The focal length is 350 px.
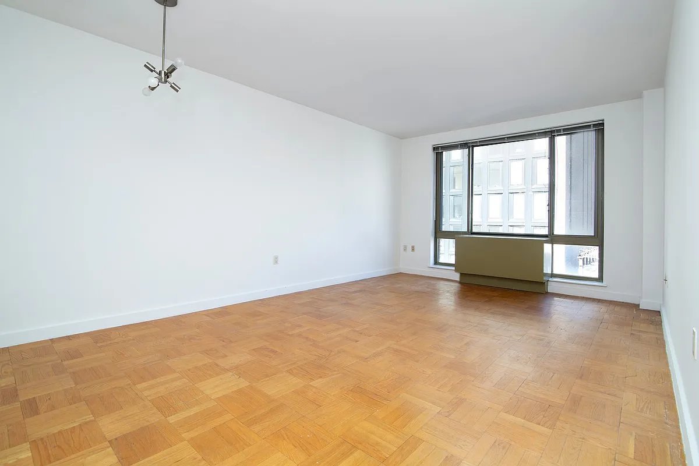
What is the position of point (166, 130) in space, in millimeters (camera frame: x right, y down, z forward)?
(-1849, -1032, 3533)

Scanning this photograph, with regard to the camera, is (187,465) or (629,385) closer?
(187,465)

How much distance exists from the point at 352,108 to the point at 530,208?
3.09 m

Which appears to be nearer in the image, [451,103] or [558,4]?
[558,4]

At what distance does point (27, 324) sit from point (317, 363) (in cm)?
237

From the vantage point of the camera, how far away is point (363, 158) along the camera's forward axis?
5973mm

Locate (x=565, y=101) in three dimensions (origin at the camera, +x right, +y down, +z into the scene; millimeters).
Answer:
(2755, -1685, 4469)

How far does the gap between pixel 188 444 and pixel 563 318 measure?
3618 mm

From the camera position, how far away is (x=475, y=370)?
7.70 ft

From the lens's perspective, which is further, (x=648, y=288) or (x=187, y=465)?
(x=648, y=288)

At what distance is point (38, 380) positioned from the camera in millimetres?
2162

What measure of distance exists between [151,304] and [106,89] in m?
2.04

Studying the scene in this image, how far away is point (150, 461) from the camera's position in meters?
1.44

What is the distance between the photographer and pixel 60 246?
9.60 ft

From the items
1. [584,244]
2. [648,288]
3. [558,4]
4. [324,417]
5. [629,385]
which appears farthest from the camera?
[584,244]

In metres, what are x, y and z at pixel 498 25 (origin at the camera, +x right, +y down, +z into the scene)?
(1.20, -1.66, 2.80)

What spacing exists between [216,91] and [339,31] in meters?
1.74

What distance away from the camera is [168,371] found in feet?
7.52

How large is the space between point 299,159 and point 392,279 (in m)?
2.59

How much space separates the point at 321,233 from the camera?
5.23 m

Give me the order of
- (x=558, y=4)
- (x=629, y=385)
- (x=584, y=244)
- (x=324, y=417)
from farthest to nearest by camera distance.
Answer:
(x=584, y=244)
(x=558, y=4)
(x=629, y=385)
(x=324, y=417)

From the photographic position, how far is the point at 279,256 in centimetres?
463

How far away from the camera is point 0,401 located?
6.25ft
